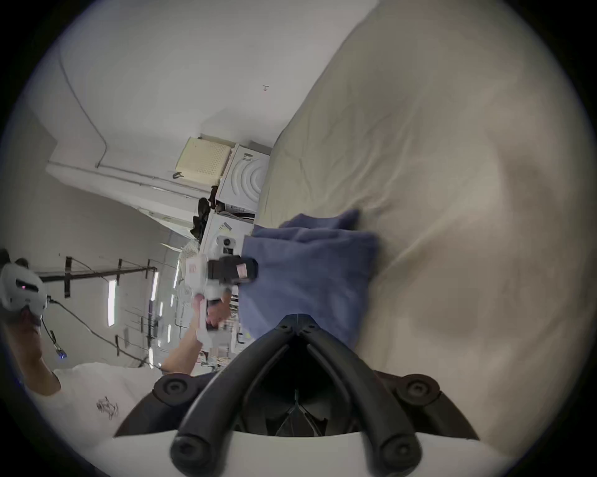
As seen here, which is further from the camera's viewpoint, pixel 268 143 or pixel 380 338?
pixel 268 143

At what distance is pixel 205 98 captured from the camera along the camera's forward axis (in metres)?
0.948

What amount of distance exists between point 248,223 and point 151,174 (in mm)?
1773

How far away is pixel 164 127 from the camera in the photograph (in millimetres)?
1226

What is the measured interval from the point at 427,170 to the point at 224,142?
1859mm

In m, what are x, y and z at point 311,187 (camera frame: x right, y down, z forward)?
(0.026, -0.109, 0.362)

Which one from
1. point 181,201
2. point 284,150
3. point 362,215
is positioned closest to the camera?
point 362,215

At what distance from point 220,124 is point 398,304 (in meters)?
1.734

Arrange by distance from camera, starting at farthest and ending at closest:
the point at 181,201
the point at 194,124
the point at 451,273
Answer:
1. the point at 181,201
2. the point at 194,124
3. the point at 451,273

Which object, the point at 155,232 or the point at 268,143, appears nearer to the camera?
the point at 268,143

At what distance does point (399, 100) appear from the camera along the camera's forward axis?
0.155 meters

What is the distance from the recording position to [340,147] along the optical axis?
0.280 meters

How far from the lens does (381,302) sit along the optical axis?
0.145 m

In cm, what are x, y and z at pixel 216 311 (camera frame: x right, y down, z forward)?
(-17.3, 15.3, 32.6)

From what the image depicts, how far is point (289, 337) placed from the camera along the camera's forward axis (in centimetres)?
8.1

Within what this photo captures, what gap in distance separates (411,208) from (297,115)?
3.369ft

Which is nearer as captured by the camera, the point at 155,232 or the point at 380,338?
the point at 380,338

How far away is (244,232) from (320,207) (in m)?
1.102

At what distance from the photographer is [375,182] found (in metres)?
0.185

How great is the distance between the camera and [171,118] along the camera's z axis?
1.111 meters

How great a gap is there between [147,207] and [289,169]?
9.248 feet

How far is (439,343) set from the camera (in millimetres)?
81

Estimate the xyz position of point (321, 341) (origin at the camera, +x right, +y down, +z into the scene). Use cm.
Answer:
(1.1, 4.9, 7.5)
